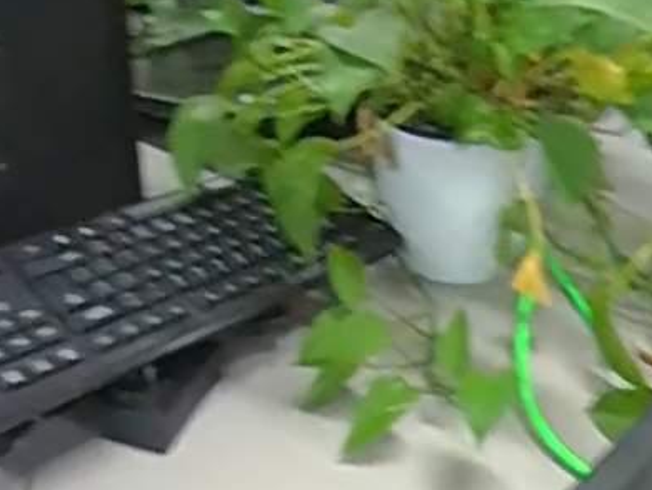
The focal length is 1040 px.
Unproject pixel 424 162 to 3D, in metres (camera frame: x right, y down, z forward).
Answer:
(0.078, -0.065, 0.814)

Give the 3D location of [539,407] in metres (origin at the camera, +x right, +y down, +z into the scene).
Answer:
(0.151, 0.114, 0.738)

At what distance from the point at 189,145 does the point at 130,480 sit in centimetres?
28.8

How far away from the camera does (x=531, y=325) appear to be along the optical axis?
0.797 metres

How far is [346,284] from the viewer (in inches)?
30.59

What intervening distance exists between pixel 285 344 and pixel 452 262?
16.2 cm

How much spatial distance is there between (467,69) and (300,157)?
0.632 ft

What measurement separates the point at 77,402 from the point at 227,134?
0.845 feet

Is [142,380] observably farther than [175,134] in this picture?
No

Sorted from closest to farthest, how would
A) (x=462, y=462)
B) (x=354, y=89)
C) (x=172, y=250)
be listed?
(x=354, y=89)
(x=462, y=462)
(x=172, y=250)

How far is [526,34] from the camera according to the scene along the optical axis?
685mm

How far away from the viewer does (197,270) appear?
75.1cm

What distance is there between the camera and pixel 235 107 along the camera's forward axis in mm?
822

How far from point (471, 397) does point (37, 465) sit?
28.4 cm

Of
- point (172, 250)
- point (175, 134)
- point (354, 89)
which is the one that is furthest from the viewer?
point (175, 134)

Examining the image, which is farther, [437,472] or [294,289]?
[294,289]

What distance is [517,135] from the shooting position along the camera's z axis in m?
0.682

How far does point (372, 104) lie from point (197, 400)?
0.821ft

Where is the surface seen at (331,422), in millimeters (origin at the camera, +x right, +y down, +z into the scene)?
(4, 119, 711)

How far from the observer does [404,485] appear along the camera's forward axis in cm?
67.6

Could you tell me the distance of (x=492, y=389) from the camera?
639mm

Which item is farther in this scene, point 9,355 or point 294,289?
point 294,289

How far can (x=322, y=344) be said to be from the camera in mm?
753
